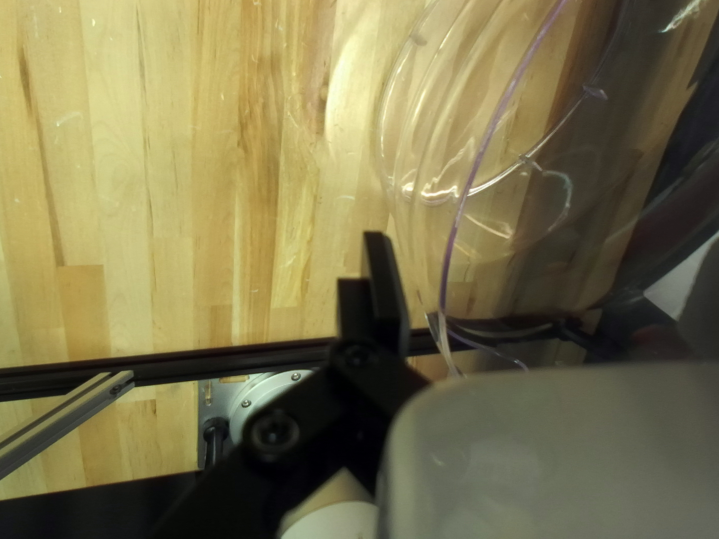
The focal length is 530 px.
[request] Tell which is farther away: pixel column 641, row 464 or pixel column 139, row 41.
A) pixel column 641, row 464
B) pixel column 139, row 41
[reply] B) pixel column 139, row 41
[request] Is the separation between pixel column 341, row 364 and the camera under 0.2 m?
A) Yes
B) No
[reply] A) Yes
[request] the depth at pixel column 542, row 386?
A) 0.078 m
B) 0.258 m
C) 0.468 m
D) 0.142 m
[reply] A) 0.078 m
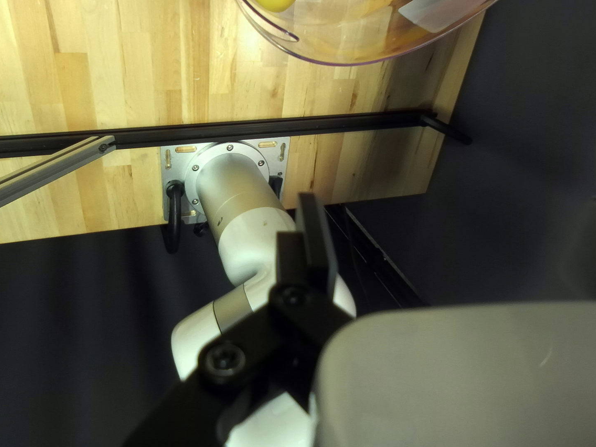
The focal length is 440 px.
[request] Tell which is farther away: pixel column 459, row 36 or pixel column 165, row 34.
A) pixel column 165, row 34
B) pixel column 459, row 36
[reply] B) pixel column 459, row 36
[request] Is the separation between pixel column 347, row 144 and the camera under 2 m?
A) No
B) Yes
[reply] B) Yes
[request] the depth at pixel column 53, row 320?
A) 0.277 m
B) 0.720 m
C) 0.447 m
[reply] B) 0.720 m
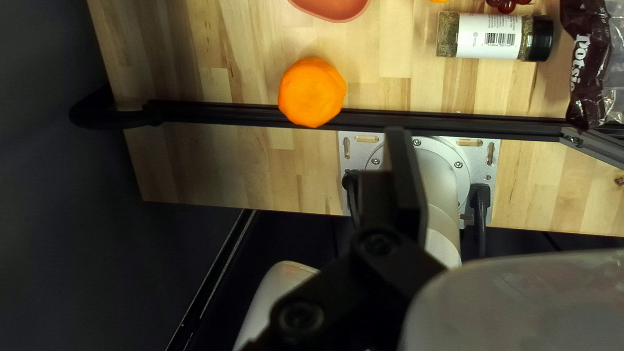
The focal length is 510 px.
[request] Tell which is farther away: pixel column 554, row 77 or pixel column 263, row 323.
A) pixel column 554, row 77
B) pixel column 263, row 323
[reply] A) pixel column 554, row 77
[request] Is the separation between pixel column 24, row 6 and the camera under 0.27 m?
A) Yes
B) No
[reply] B) No
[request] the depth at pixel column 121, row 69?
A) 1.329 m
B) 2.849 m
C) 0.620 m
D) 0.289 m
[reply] C) 0.620 m
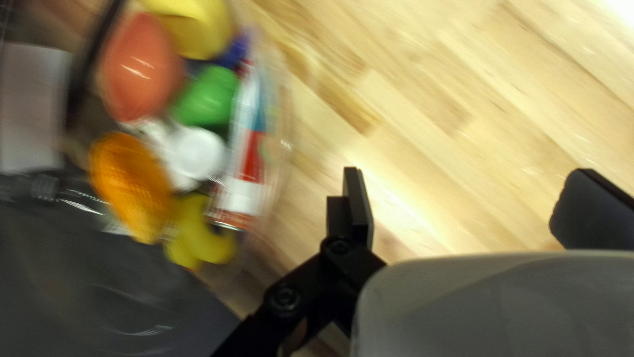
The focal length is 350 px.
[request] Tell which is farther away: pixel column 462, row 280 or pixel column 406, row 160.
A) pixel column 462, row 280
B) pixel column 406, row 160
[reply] B) pixel column 406, row 160
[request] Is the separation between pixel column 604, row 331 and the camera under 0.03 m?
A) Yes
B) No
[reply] B) No
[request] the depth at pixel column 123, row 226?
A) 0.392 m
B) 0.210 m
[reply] A) 0.392 m
